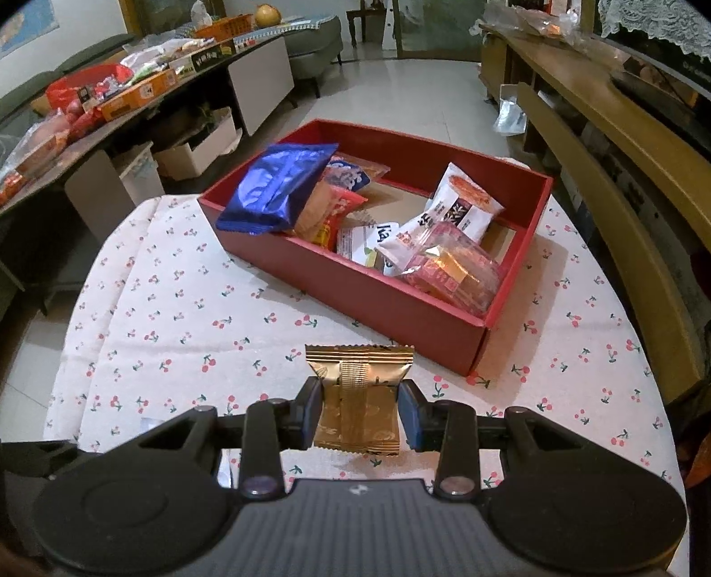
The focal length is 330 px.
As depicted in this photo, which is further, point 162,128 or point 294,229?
point 162,128

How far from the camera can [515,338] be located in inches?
9.57

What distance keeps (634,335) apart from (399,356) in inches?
9.86

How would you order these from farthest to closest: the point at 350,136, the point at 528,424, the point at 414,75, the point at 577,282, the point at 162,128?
the point at 414,75
the point at 162,128
the point at 350,136
the point at 577,282
the point at 528,424

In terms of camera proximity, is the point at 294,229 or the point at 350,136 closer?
the point at 294,229

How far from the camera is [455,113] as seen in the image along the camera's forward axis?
1.22 m

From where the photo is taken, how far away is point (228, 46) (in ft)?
2.44

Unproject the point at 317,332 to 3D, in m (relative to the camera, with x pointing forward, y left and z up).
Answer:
(0.269, 0.031, -0.035)

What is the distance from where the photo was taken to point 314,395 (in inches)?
4.56

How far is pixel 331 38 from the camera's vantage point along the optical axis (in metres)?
1.49

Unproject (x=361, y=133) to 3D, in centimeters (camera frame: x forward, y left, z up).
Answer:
(35.5, -0.7, 17.8)

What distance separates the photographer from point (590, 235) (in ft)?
1.53

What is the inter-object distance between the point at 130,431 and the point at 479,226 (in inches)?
13.97

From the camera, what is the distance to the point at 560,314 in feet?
0.82

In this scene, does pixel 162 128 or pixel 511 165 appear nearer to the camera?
pixel 511 165

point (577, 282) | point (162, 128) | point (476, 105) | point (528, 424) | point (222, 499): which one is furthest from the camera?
point (476, 105)

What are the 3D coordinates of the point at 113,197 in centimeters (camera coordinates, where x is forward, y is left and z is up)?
(47.9, 44.0, 17.3)

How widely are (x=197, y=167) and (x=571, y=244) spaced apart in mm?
847

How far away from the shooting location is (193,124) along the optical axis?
0.83 metres

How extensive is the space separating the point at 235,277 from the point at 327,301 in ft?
0.35

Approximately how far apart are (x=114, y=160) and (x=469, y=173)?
790mm

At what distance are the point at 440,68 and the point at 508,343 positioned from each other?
219.5cm

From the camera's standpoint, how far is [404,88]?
150.1 centimetres
